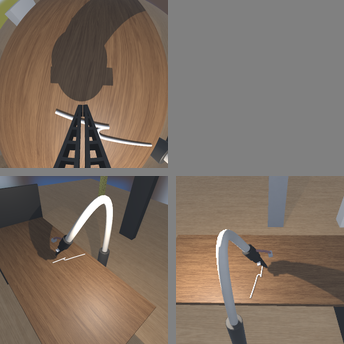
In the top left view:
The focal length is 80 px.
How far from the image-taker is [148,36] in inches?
6.23

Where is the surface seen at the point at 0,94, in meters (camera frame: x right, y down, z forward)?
(-0.287, 0.036, 0.160)

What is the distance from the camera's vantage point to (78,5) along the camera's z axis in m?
0.189

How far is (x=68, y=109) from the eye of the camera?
14.5cm

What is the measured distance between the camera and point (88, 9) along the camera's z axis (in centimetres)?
18.2

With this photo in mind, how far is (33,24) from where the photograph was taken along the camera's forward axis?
18.9 centimetres

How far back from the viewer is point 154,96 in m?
0.136

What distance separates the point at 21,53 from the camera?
17.2 centimetres

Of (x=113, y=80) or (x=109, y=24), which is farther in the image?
(x=109, y=24)

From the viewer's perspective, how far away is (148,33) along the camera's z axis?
16.0 cm

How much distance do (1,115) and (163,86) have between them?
520 mm

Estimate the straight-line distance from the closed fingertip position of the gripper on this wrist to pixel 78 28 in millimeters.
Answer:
186

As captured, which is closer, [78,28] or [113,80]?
[113,80]

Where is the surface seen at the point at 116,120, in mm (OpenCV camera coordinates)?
(66, 72, 137)

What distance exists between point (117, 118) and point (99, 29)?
208mm

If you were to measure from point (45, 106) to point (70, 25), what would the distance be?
0.705ft

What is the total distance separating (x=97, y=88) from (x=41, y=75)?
0.401ft

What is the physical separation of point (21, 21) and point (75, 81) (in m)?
0.399

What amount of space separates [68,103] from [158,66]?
246 mm

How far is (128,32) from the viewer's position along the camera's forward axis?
0.530ft

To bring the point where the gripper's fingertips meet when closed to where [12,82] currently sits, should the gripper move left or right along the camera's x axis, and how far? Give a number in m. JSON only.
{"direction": "left", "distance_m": 0.201}

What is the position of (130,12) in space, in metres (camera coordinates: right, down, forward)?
(0.187, -0.277, 0.176)

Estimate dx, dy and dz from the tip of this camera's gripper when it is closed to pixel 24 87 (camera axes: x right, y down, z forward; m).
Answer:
(-0.144, -0.025, 0.047)
